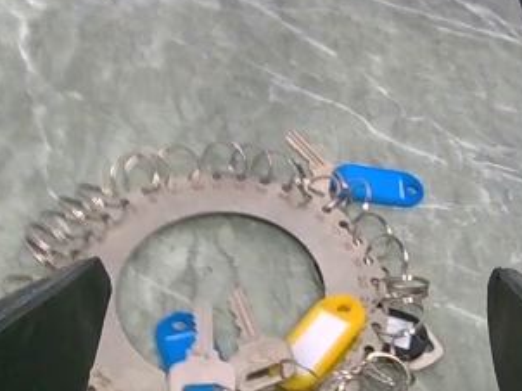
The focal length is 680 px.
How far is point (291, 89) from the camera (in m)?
0.390
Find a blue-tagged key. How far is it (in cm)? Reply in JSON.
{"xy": [175, 334], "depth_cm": 27.0}
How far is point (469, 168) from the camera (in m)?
0.368
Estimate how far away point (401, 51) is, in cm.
43.4
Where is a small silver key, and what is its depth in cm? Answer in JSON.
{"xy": [203, 379], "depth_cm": 25.5}
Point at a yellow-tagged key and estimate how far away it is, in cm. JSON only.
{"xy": [325, 334], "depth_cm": 26.9}
